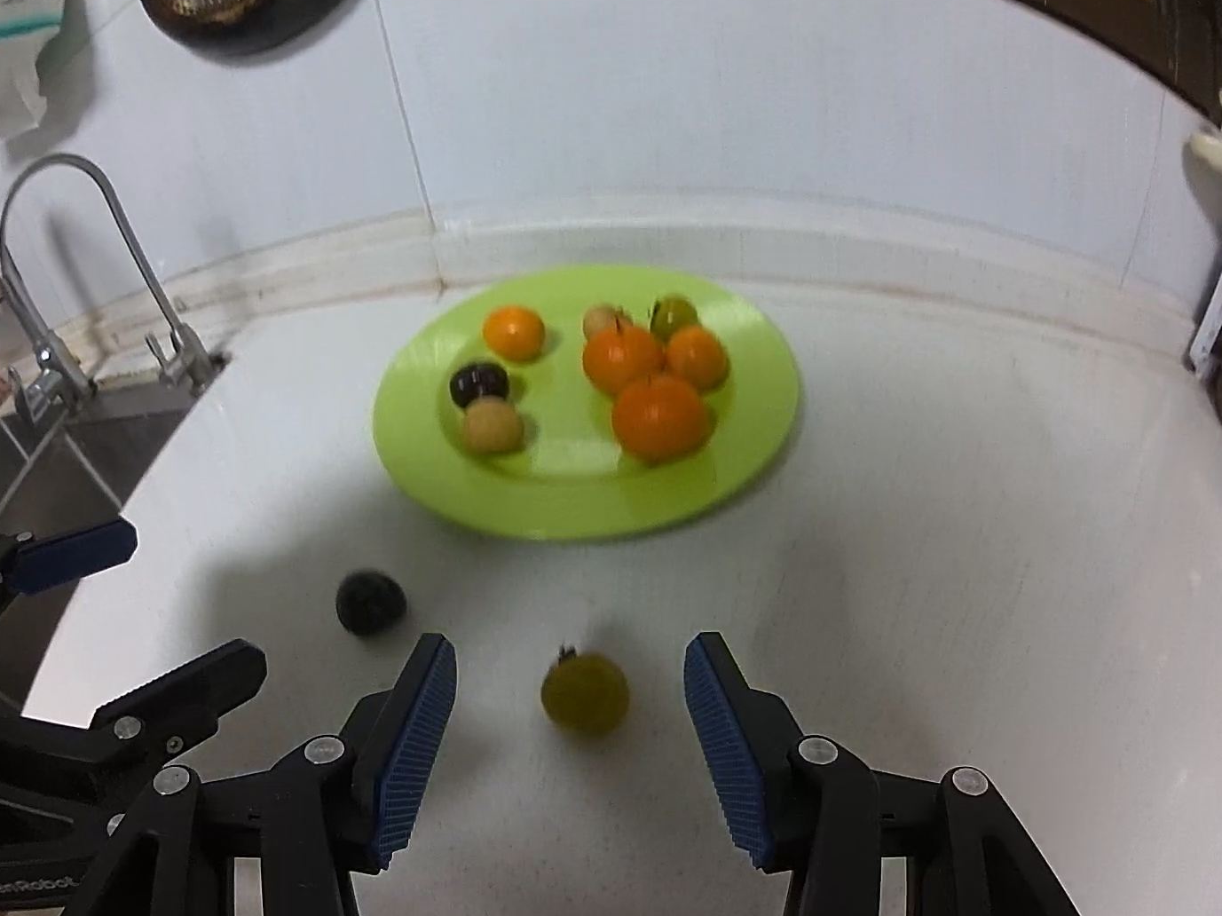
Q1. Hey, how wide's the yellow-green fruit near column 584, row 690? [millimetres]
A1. 27

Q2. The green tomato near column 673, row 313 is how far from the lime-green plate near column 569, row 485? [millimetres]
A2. 119

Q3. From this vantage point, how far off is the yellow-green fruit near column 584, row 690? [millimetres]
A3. 160

